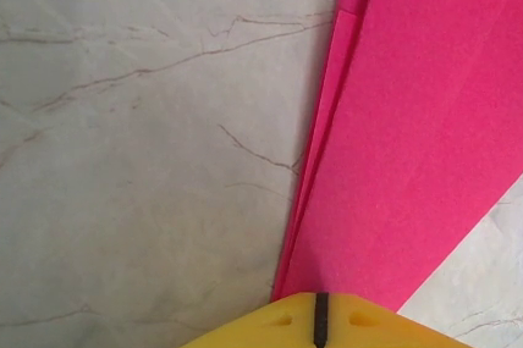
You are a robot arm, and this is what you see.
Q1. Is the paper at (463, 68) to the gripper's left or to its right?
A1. Going by the photo, right.

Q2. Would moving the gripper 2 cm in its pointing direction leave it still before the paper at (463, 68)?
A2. Yep.

